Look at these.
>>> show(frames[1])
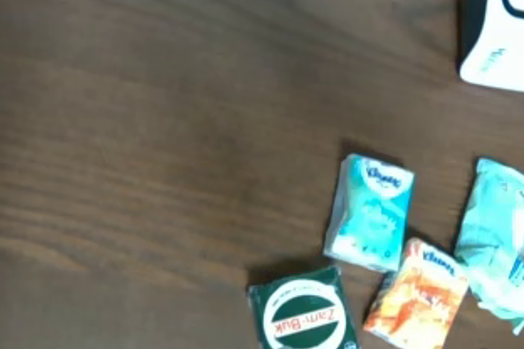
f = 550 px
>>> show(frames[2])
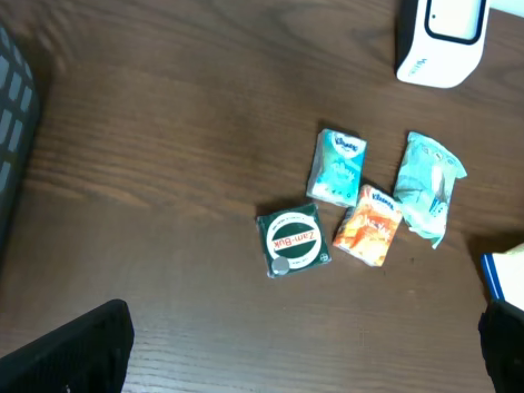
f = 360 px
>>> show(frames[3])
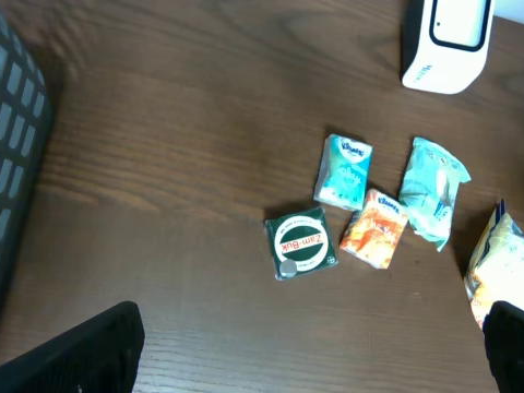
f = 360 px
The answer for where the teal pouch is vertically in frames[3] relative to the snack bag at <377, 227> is up.
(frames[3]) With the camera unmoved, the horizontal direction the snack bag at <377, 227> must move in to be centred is left.
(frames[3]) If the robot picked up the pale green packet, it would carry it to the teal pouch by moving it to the left in the frame.
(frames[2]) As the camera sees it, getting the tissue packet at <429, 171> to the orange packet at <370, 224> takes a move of 7.0 centimeters to the left, 5.7 centimeters down and 2.4 centimeters back.
